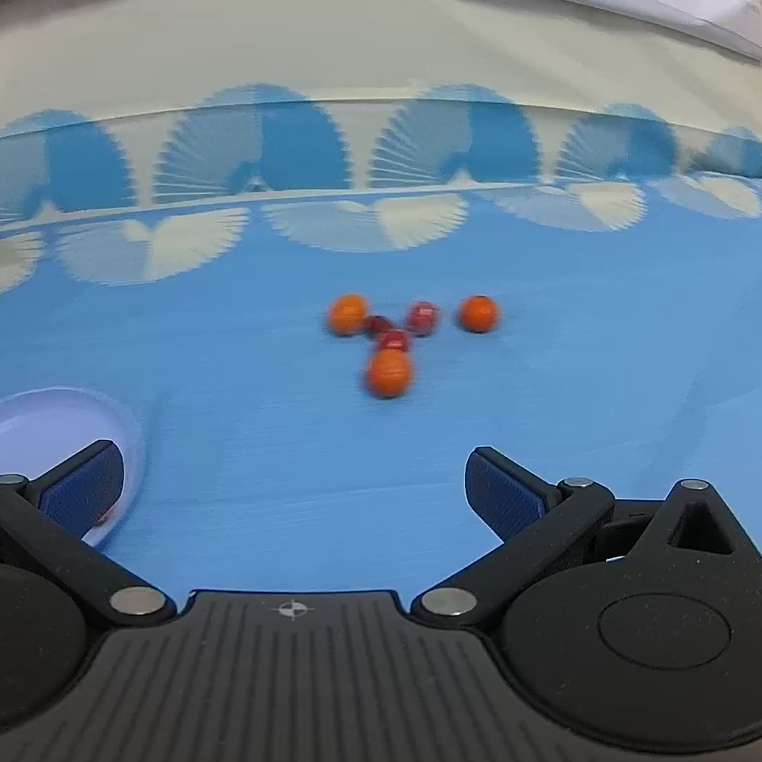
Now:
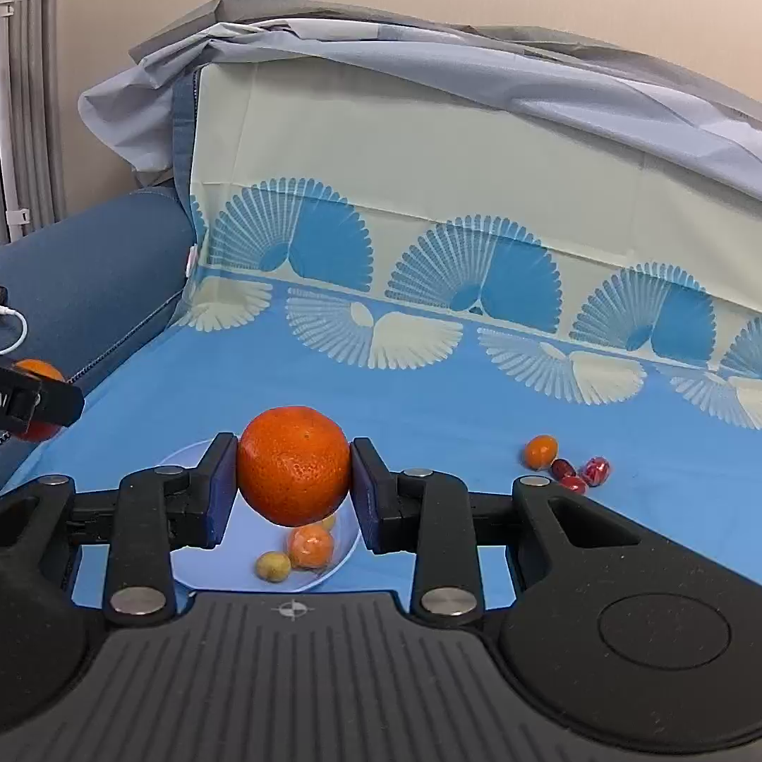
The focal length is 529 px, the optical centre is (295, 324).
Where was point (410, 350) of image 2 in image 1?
[192, 250]
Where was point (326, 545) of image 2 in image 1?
hidden
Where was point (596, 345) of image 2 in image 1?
[401, 188]
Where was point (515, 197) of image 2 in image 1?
[266, 58]
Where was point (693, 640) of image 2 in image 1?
on the gripper
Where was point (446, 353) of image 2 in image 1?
[232, 242]
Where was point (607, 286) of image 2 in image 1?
[396, 123]
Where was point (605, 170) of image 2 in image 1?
[362, 4]
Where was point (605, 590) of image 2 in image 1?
on the gripper
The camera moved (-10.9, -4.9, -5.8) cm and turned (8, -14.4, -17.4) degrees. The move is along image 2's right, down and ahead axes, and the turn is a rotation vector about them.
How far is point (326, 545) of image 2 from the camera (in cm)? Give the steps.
In image 1: hidden, so can't triangulate
Depth ~ 40.2 cm
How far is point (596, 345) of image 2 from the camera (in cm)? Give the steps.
In image 1: (401, 188)
Lens distortion: too large to triangulate
Depth ~ 74.9 cm
